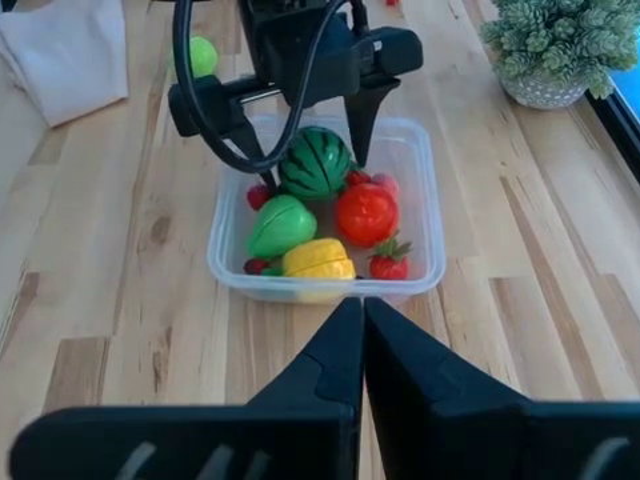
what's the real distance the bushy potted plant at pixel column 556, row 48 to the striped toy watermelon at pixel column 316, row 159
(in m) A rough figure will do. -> About 0.26 metres, straight-line.
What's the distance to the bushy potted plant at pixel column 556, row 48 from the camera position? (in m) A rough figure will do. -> Roughly 0.40 metres.
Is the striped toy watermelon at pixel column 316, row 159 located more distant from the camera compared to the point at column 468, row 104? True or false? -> False.
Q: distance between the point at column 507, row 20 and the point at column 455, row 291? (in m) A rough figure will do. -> It's about 0.27 metres.
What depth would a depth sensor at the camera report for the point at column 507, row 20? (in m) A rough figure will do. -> The depth is 0.42 metres.
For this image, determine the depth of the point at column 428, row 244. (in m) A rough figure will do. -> Its depth is about 0.33 metres.
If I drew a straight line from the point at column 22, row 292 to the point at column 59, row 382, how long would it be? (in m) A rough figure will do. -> That's roughly 0.09 metres.
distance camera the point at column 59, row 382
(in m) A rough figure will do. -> About 0.32 metres from the camera.
